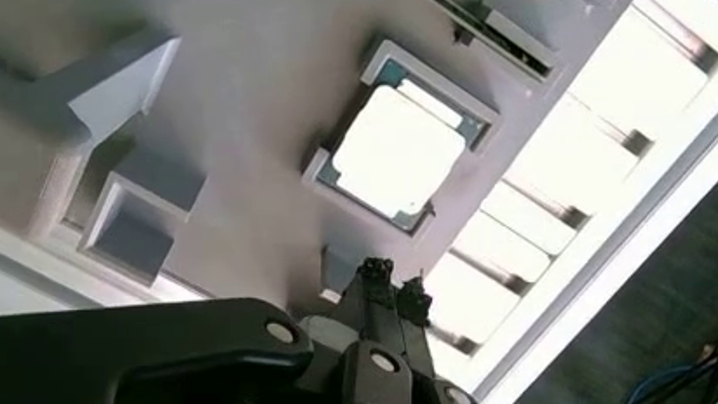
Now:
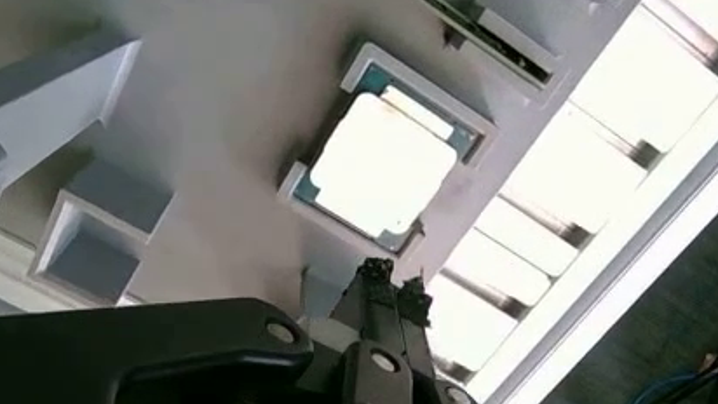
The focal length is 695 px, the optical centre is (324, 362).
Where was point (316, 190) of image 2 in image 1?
[337, 174]
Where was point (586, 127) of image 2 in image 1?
[583, 117]
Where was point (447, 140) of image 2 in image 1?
[456, 128]
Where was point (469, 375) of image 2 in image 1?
[475, 348]
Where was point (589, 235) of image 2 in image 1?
[586, 217]
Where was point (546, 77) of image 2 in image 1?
[546, 71]
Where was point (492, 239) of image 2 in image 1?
[496, 220]
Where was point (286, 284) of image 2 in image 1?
[307, 263]
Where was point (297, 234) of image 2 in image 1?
[318, 215]
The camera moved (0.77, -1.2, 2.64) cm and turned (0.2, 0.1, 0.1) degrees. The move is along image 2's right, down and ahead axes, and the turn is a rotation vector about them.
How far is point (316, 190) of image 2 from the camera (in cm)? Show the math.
Match in image 1: (337, 174)
Lens distortion: small
Corrected for the turn = (337, 174) rotated by (-0.2, -0.1, -0.1) degrees = (335, 177)
Disparity in x = 335 - 316 = 19 px
Pixels from centre = 335 - 324 = 11 px
Depth = (focal length * move right - pixels from centre * move ahead) / disparity = (695 * 0.77 - 11 * 2.64) / 19 = (535.15 - 29.04) / 19 = 506.11 / 19 = 26.6 cm
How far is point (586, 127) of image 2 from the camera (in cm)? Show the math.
Match in image 1: (583, 117)
Lens distortion: small
Corrected for the turn = (583, 117) rotated by (-0.2, -0.1, -0.1) degrees = (581, 119)
Disparity in y = 119 - 127 = -8 px, too small to triangulate
Estimated depth ≈ 26.4 cm
